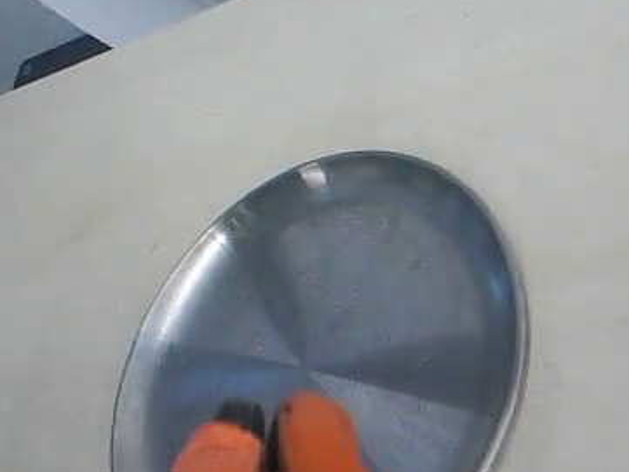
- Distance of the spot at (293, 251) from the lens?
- 526 mm
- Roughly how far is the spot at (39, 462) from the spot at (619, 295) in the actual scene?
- 396 mm
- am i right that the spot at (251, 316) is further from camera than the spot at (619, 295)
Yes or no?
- yes
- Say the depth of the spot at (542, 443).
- 376 mm
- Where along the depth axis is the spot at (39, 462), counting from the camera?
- 580 mm
